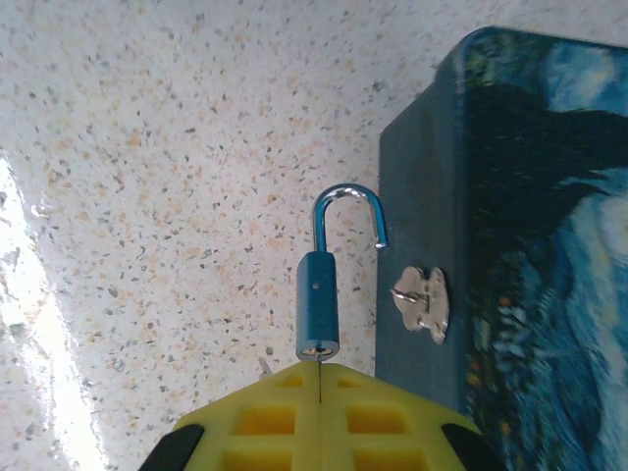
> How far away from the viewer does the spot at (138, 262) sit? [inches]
6
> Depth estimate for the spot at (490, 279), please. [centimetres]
11
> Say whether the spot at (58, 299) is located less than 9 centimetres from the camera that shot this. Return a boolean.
false
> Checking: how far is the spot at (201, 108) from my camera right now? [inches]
7
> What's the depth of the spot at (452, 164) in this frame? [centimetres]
12
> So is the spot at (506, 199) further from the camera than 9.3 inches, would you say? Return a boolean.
false
